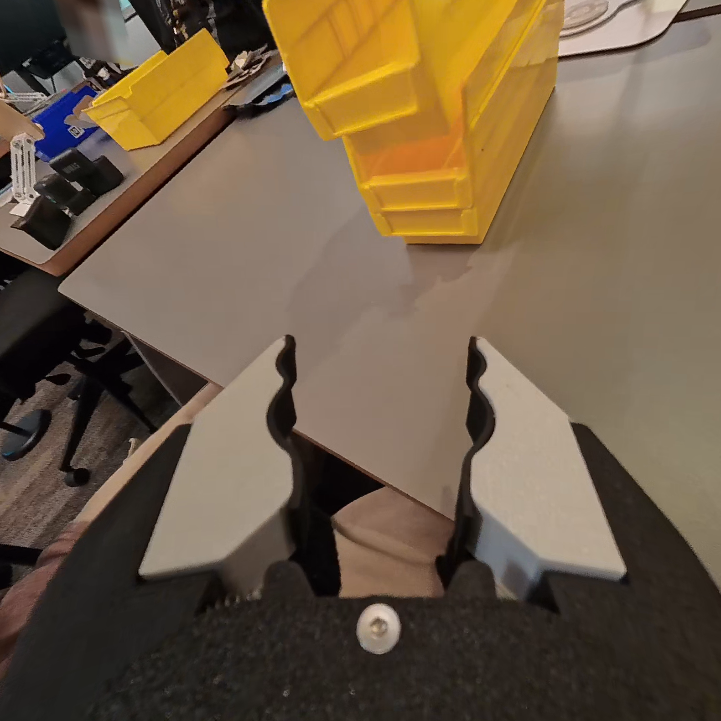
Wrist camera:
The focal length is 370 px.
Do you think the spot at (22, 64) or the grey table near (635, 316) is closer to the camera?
The grey table near (635, 316) is nearer.
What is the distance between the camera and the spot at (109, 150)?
About 43.8 inches from the camera.
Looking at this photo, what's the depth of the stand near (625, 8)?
It's 17.6 inches away.
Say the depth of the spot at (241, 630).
Roughly 1.9 inches.
